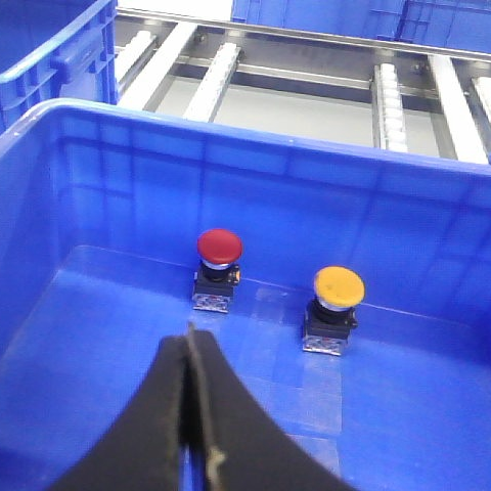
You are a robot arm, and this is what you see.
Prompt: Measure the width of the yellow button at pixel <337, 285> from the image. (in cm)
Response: 3.9 cm.

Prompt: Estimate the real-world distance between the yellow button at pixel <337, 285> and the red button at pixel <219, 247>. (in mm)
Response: 99 mm.

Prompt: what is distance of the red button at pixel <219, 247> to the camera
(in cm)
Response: 42.5 cm.

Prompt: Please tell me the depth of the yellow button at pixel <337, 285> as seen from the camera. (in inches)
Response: 15.6 in.

